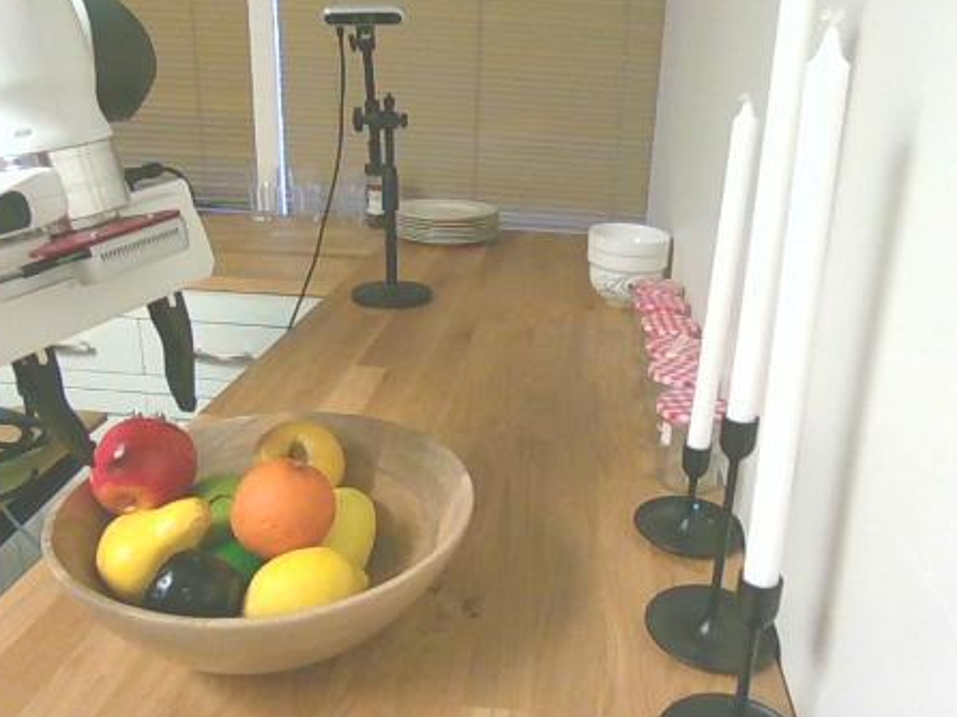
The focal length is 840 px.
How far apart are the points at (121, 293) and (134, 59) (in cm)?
18.1
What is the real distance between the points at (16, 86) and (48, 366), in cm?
18.3
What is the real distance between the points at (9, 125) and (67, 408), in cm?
19.3
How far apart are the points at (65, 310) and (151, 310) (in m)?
0.078
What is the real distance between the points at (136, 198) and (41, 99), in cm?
10.2
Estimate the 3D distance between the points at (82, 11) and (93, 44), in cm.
2.5
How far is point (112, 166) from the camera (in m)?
0.569
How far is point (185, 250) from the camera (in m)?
0.650
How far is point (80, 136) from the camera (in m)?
0.543
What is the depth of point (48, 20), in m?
0.519
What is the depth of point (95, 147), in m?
0.553
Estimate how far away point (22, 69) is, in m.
0.513
